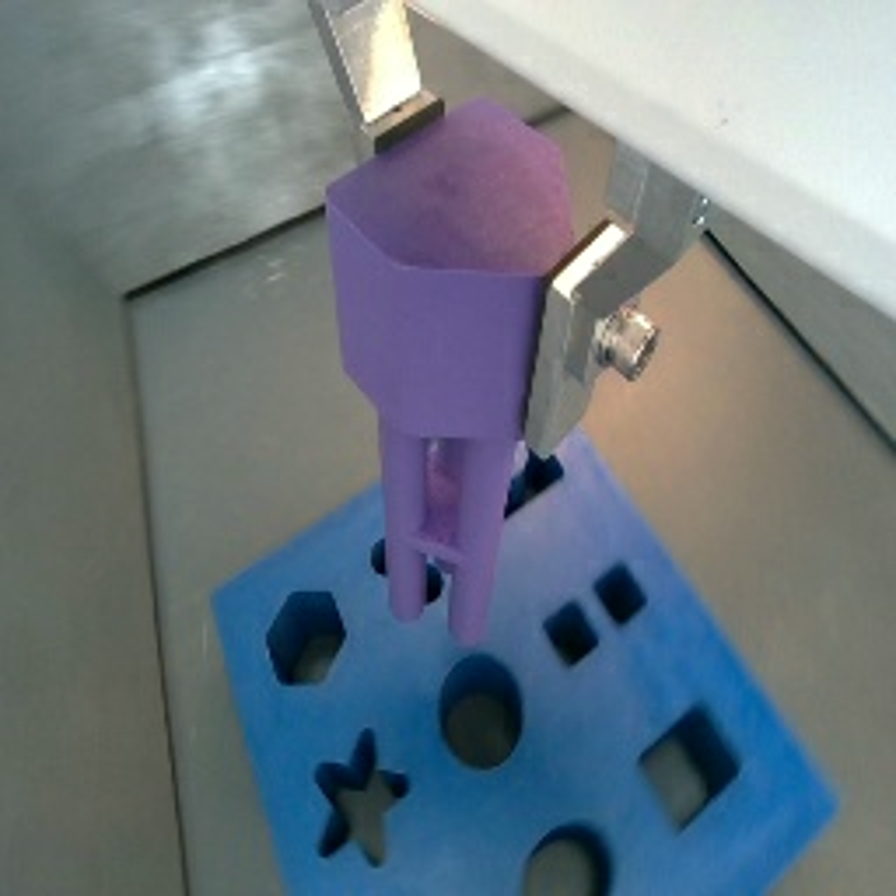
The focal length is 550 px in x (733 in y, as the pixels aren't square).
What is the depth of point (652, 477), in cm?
38.1
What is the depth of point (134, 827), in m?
0.28
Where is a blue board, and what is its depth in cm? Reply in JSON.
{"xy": [614, 687], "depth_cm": 27.1}
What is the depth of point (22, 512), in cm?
32.4
